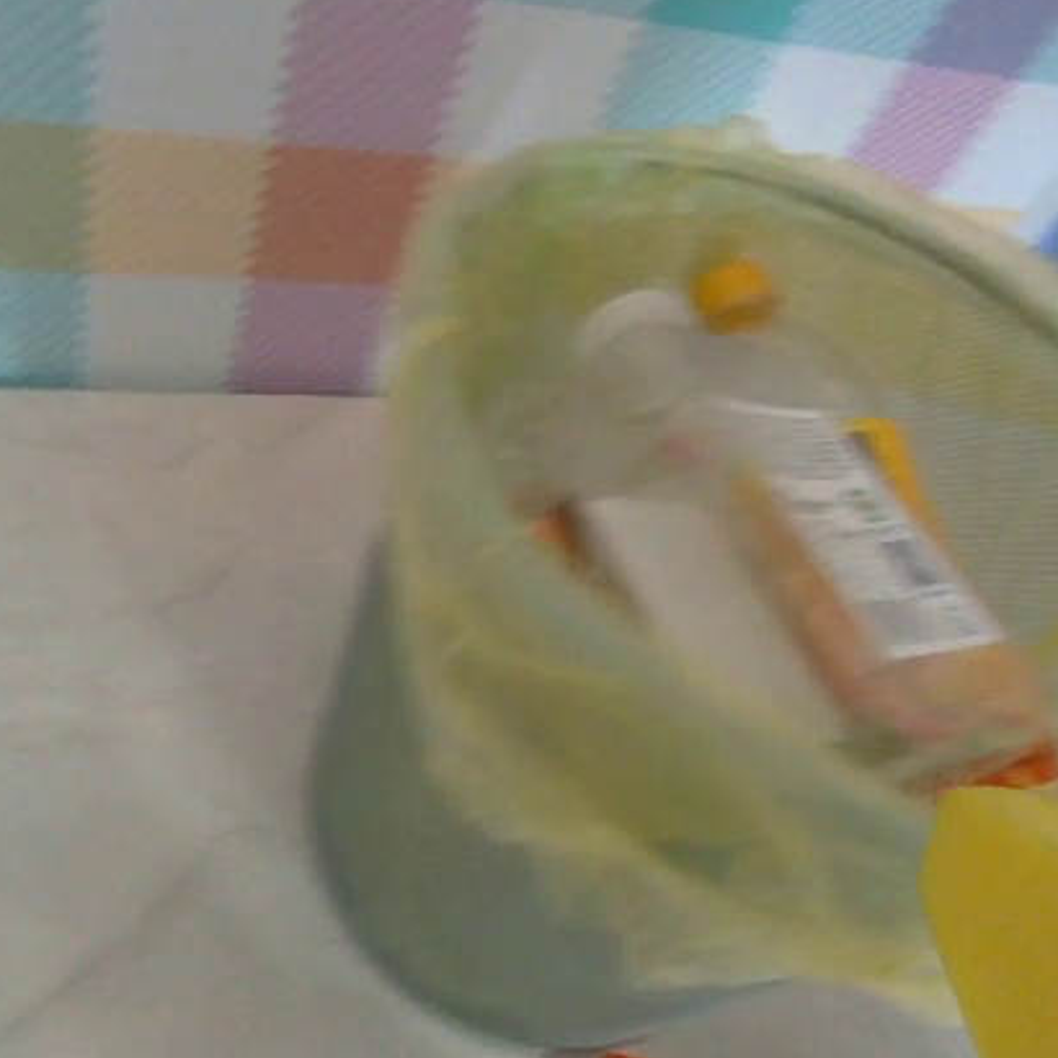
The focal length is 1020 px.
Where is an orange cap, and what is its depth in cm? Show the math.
Location: (734, 292)
Edges: (718, 263), (749, 325)
Apparent span = √((749 - 718)² + (325 - 263)²) = 69 px
Real span ≈ 2.7 cm
Distance from the camera = focal length × real span / apparent span = 1020 × 2.7 / 69 = 39.9 cm
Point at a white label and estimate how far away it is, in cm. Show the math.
Location: (899, 581)
Edges: (765, 406), (948, 650)
Apparent span = √((948 - 765)² + (650 - 406)²) = 305 px
Real span ≈ 8.1 cm
Distance from the camera = focal length × real span / apparent span = 1020 × 8.1 / 305 = 27.1 cm
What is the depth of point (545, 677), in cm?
22.7
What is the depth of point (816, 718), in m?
0.242
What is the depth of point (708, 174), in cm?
37.0
